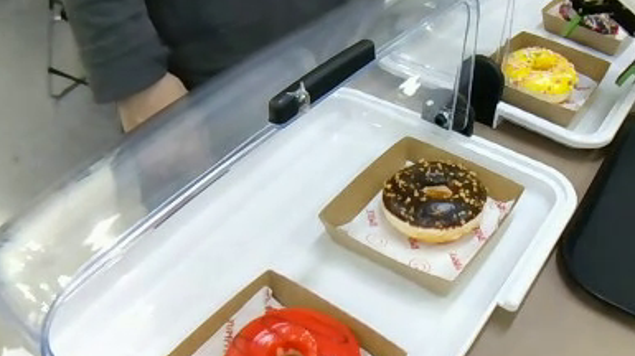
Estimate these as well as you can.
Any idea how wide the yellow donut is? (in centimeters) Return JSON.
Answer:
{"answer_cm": 9.1}
